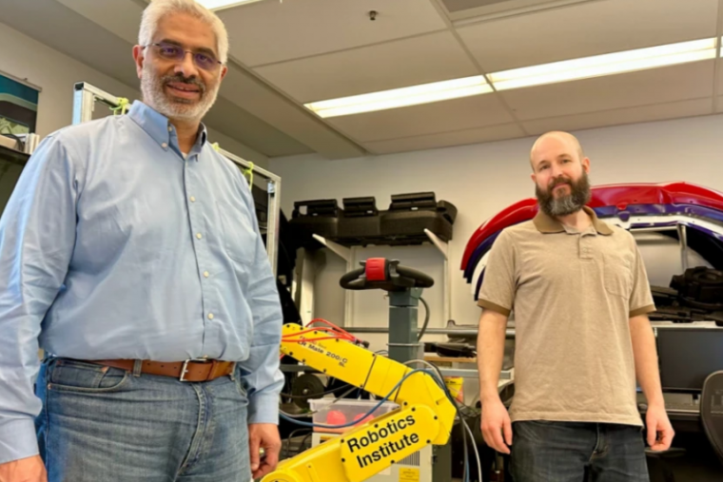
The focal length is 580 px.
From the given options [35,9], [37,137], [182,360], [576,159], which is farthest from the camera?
[35,9]

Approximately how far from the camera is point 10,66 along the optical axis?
131 inches

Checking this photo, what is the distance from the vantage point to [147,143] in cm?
115

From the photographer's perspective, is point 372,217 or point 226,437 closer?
point 226,437

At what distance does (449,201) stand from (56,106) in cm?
296

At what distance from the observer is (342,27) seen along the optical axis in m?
2.98

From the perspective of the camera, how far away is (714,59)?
3.32 m

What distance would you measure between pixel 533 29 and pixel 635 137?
5.89 feet

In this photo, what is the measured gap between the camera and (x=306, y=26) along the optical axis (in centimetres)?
298

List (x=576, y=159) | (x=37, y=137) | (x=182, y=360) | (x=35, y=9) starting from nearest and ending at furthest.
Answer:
1. (x=182, y=360)
2. (x=576, y=159)
3. (x=37, y=137)
4. (x=35, y=9)

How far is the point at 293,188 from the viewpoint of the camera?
549 cm

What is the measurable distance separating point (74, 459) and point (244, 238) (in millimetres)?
528

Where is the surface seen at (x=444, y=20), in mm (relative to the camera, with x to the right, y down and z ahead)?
(422, -1119, 2922)

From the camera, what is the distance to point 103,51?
3.63 metres

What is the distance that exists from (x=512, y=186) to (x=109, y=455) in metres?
4.12

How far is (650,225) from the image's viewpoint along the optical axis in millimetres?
3594

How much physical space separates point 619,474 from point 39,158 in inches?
59.5

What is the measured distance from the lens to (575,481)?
4.86 ft

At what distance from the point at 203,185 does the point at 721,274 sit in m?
3.21

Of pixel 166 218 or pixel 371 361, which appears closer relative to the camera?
pixel 166 218

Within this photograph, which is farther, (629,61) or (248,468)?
(629,61)

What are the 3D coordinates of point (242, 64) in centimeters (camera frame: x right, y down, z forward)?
(-71, -105, 343)

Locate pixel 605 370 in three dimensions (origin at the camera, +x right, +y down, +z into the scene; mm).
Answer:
(647, 343, 1527)
